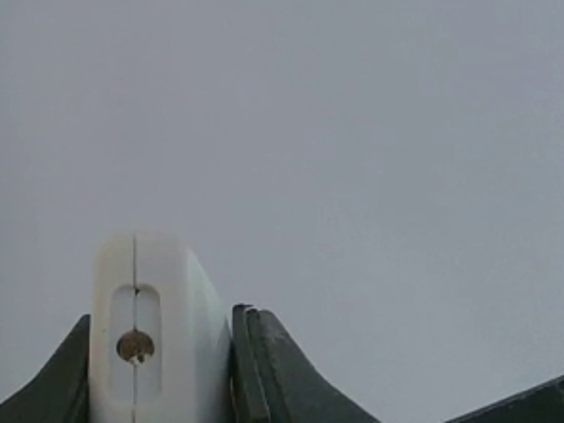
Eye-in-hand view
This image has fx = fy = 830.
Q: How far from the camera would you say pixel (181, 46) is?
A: 0.829 metres.
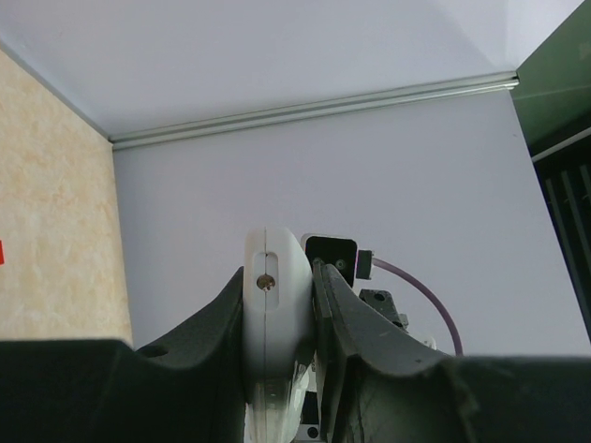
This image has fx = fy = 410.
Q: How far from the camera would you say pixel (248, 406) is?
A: 0.113 metres.
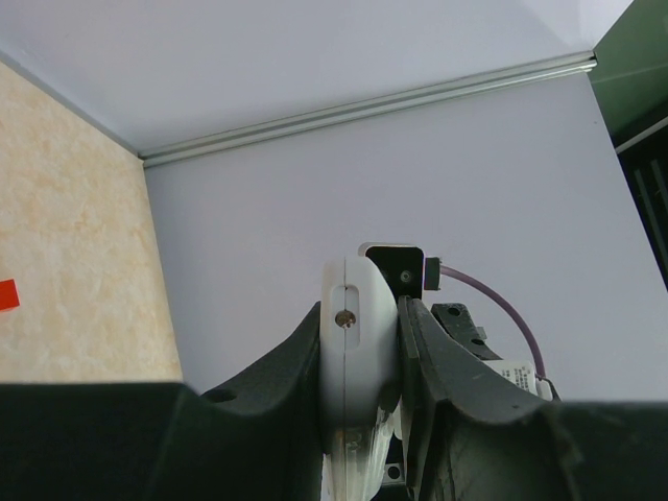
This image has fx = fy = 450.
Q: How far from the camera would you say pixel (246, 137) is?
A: 0.920 metres.
